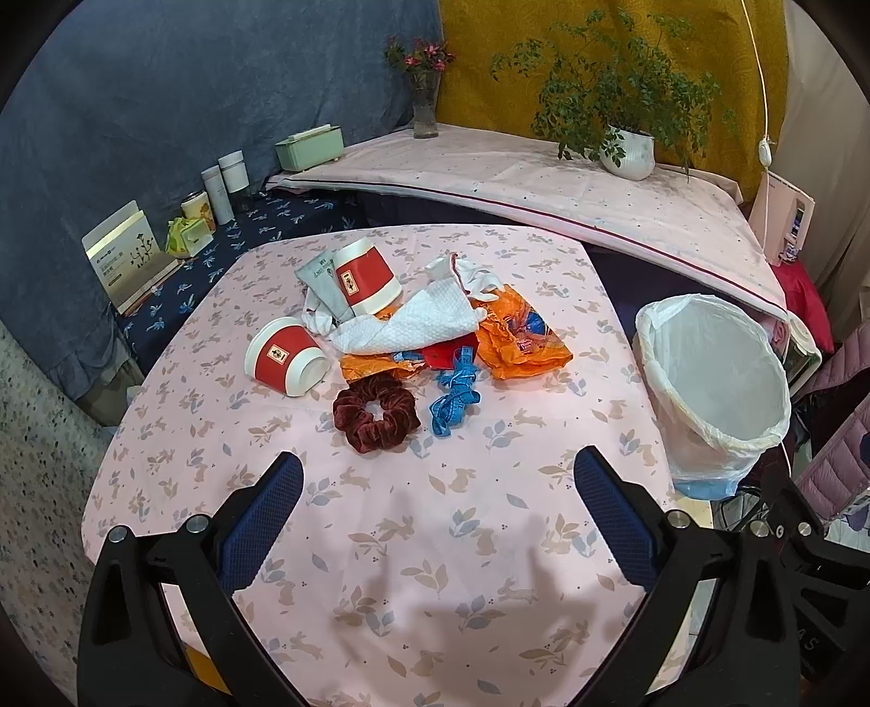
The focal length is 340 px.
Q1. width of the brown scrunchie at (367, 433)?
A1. 6.8 cm

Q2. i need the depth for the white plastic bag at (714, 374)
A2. 40.2 cm

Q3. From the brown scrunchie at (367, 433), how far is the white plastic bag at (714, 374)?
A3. 52.5 cm

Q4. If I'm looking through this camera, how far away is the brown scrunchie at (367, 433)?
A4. 27.6 cm

